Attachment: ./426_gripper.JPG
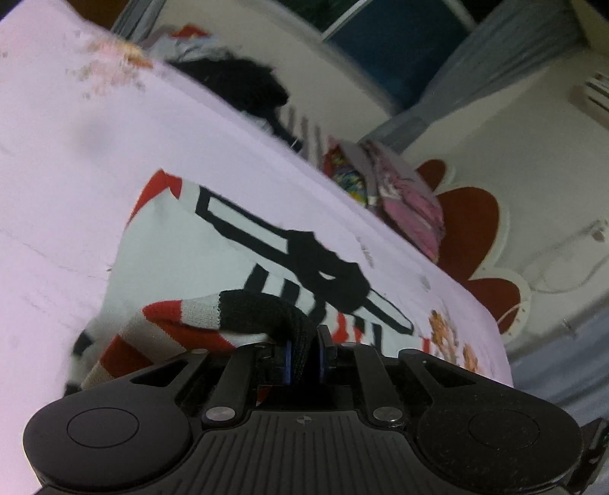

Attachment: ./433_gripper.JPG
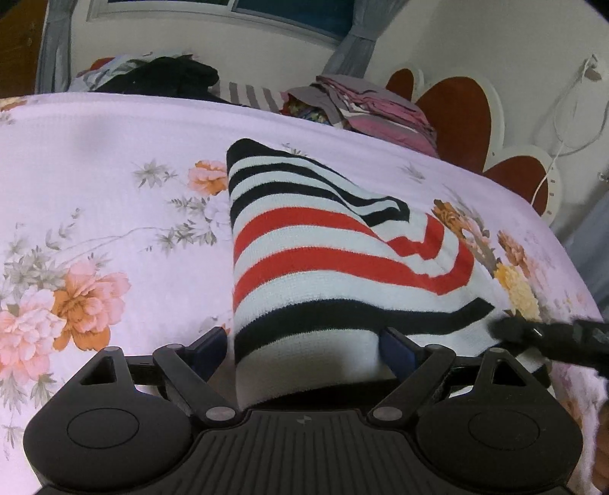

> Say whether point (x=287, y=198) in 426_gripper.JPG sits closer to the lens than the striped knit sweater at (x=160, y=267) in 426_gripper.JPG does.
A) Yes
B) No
B
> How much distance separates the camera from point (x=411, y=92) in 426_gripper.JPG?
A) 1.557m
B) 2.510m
A
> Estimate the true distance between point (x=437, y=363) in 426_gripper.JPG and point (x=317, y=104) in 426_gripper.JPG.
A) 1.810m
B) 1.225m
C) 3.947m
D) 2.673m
A
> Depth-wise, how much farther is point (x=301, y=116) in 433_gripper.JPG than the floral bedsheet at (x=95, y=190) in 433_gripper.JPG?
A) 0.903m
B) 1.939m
A
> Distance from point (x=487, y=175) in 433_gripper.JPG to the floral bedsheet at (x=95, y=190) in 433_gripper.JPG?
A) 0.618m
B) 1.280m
B
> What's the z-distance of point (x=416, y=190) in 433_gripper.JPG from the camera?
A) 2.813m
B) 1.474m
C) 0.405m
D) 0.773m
C
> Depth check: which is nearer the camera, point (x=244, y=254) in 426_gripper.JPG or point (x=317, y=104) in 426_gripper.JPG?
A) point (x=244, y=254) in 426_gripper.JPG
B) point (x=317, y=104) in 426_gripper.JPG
A
